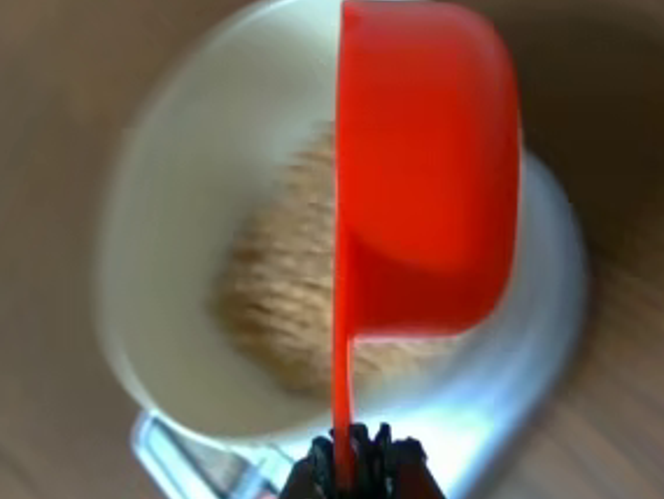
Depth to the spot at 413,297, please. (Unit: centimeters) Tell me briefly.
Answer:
From where the picture was taken, the spot at 413,297 is about 11.4 cm away.
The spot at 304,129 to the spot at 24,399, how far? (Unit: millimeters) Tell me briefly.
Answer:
From the spot at 304,129 to the spot at 24,399 it is 263 mm.
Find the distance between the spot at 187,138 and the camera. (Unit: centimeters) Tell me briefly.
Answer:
The spot at 187,138 sits 31.0 cm from the camera.
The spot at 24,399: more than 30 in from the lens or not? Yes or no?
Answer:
No
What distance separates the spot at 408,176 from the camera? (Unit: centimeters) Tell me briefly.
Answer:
From the lens, the spot at 408,176 is about 11.3 cm away.
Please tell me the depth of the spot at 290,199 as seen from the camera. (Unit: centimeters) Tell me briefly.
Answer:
The distance from the camera to the spot at 290,199 is 33.5 cm.
